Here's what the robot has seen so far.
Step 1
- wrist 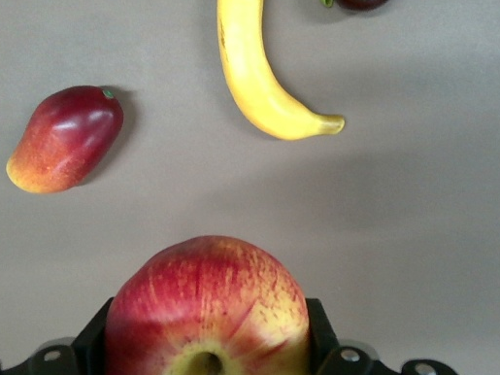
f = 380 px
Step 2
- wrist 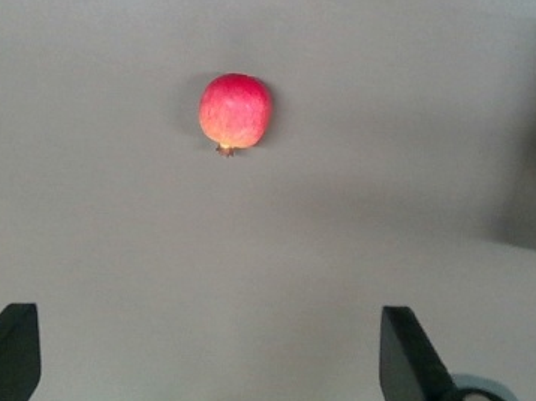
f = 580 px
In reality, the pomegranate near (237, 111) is 7.6cm wide.
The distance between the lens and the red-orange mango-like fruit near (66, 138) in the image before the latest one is 30.8cm.
